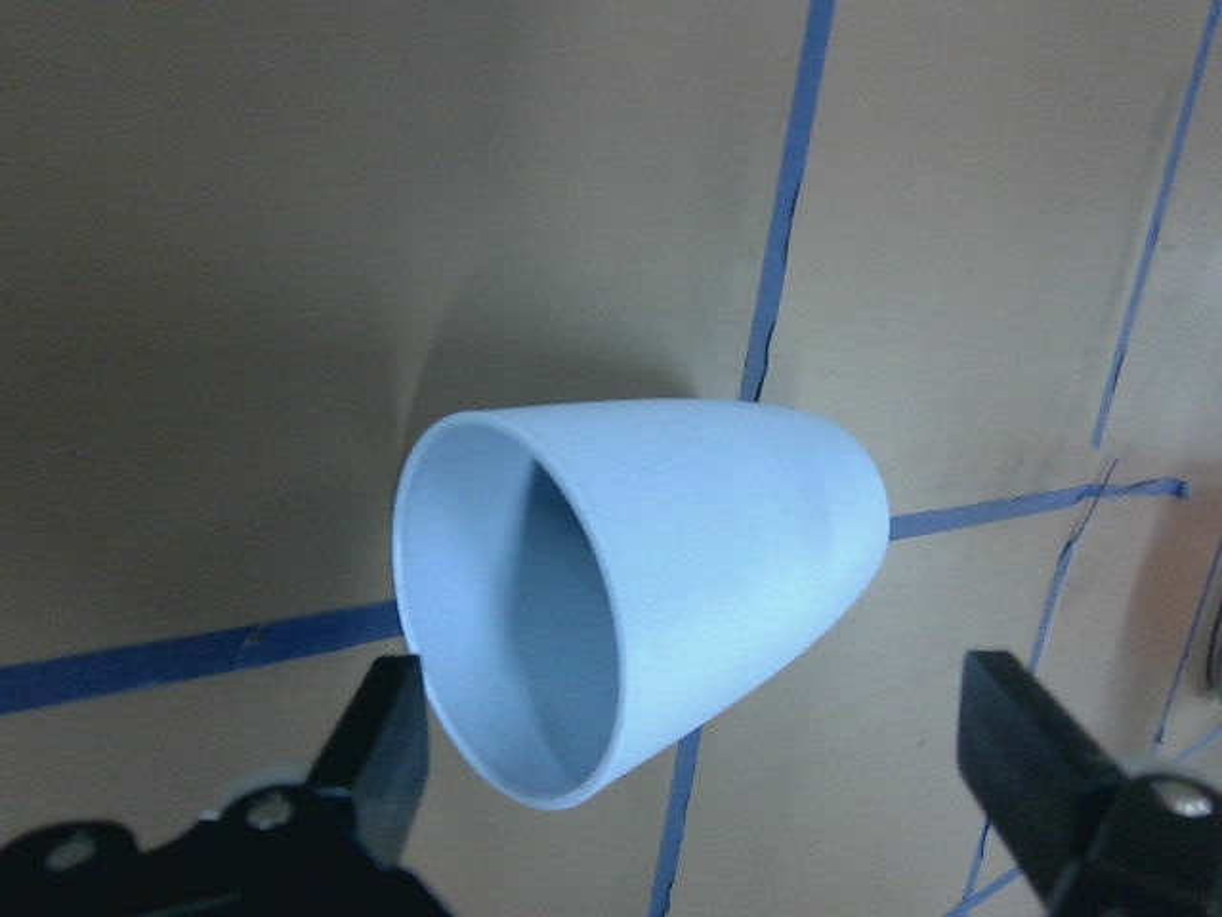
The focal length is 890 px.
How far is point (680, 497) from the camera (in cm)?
16.9
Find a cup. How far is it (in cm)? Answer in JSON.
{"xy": [613, 564], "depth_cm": 14.9}
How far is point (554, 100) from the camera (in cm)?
20.7
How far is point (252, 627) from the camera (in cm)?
19.0
